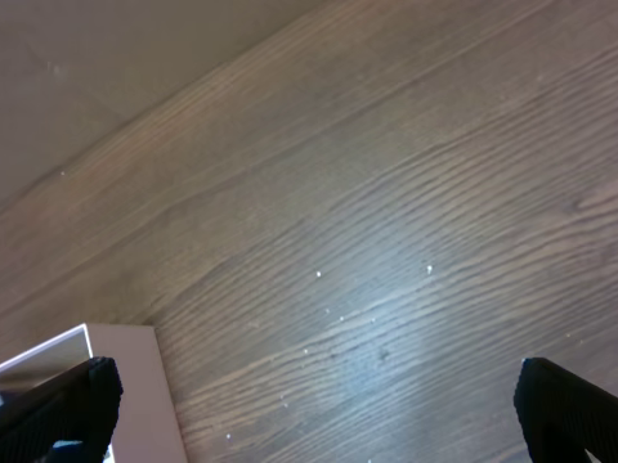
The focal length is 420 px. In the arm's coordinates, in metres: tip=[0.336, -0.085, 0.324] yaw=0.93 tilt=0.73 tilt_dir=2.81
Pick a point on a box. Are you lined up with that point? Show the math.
Box: at (148, 435)
Spot straight below the gripper: (403, 351)
Offset right in the image ≈ -0.243 m
Offset up in the image ≈ -0.080 m
Image right, in the arm's axes = (cos(yaw), sin(yaw)) = (cos(0.93), sin(0.93)) = (0.598, 0.802)
Image up, in the arm's axes = (-sin(yaw), cos(yaw)) = (-0.802, 0.598)
Move = offset right × image right + offset up × image up = -0.243 × (0.598, 0.802) + (-0.080) × (-0.802, 0.598) = (-0.081, -0.243) m
Target = tip + move = (0.336, -0.085) + (-0.081, -0.243) = (0.255, -0.328) m
Length of the move = √((-0.081)² + (-0.243)²) = 0.256 m
Lined up (within 0.02 m)? 0.256 ≥ 0.02, so no
